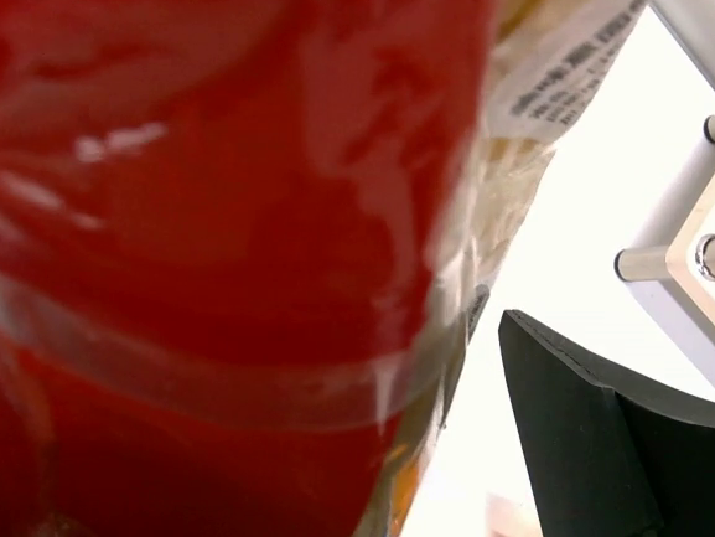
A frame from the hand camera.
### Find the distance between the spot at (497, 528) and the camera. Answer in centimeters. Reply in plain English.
The depth of the spot at (497, 528) is 31.6 cm.

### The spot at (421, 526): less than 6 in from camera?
no

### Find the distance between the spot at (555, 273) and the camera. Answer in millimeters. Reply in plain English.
The distance from the camera to the spot at (555, 273) is 341 mm.

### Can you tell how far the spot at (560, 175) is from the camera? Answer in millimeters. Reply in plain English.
The z-distance from the camera to the spot at (560, 175) is 347 mm.

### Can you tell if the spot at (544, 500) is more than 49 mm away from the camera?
yes

